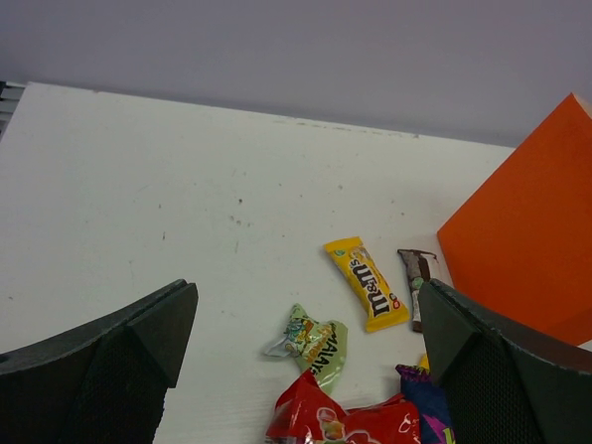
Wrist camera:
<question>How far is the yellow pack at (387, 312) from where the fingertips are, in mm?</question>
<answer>about 359 mm</answer>
